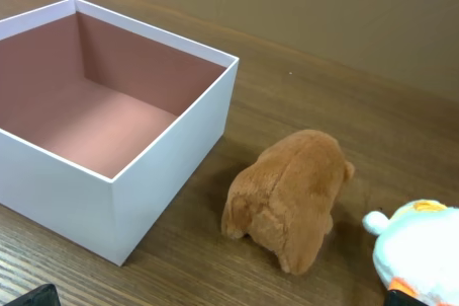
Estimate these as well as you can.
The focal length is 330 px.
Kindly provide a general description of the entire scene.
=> An open white box with a pinkish interior stands at the left on a brown, wood-grained surface. A brown plush toy lies near the centre, and a pale, mostly white plush toy with yellow and orange details is partly visible at the right edge. The dark tips of a gripper appear at the bottom edge of the view.
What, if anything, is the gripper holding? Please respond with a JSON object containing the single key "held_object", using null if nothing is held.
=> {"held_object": null}
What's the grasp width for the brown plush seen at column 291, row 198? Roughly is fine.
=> Somewhere near 8 centimetres.
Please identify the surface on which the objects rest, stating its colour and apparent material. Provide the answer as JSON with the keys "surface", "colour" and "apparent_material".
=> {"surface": "flat tabletop-like surface", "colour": "brown", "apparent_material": "wood or wood-grain finish"}
